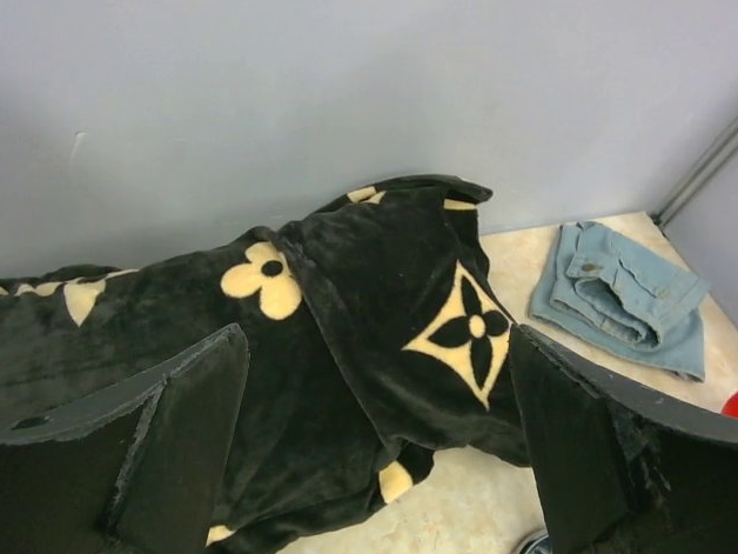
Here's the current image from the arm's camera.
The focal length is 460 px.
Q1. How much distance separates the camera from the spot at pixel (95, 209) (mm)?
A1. About 560 mm.

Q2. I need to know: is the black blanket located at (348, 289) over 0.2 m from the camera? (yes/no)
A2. Yes.

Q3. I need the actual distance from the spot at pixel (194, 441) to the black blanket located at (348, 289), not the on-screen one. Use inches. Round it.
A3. It comes to 14 in.

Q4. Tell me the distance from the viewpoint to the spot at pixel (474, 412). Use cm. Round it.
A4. The depth is 45 cm.

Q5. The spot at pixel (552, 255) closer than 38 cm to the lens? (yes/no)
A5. No.

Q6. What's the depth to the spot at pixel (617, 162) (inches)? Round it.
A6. Approximately 30 in.

